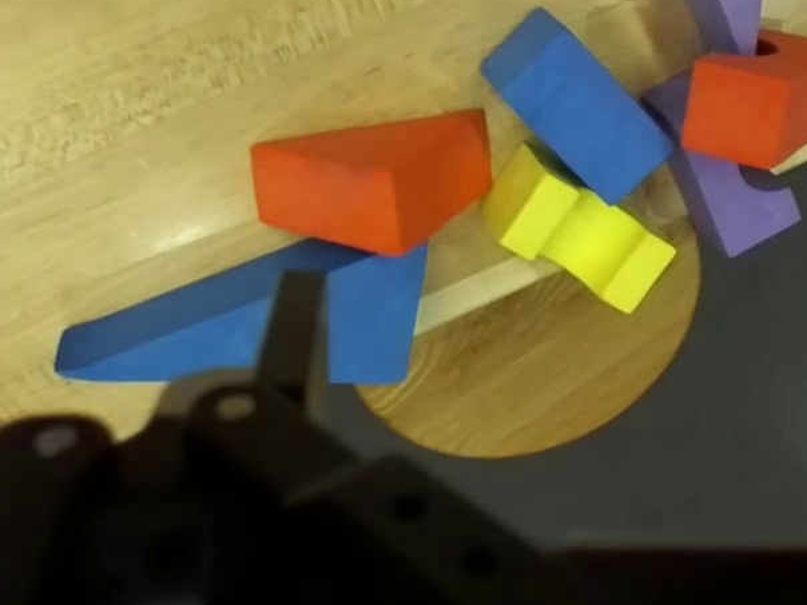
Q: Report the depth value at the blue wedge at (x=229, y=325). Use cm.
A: Around 41 cm.
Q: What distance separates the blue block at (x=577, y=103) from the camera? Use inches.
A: Around 15 in.
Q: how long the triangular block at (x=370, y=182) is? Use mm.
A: Around 103 mm.
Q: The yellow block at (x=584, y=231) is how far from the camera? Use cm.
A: Around 42 cm.
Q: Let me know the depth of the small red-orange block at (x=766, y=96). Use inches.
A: Around 14 in.
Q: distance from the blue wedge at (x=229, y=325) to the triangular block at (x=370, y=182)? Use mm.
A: Around 87 mm.
